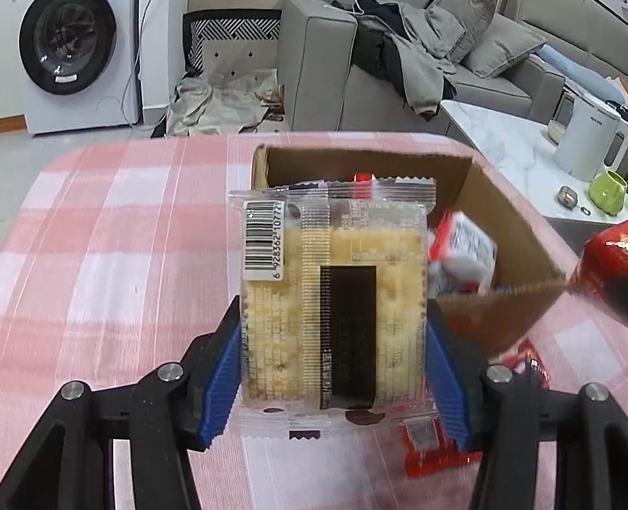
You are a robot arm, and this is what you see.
Q: What's the distance to the pink checked cloth at (118, 256) from the camera position? [meters] Use a full sentence.
A: From the viewpoint of this photo, the pink checked cloth at (118, 256) is 0.38 m away.
Q: Is the washing machine at (75, 34) further away from the camera than the green cup at (607, 192)? Yes or no?
A: Yes
Q: For the grey sofa at (469, 91) and the white kettle at (592, 137), how much farther from the camera is the first? [meters] Use a full sentence.
A: The distance from the camera to the grey sofa at (469, 91) minus the distance to the white kettle at (592, 137) comes out to 0.81 m.
Q: So how far away from us is the open cardboard box at (510, 210) in this picture? [meters] Use a full sentence.
A: In camera coordinates, the open cardboard box at (510, 210) has a depth of 0.32 m.
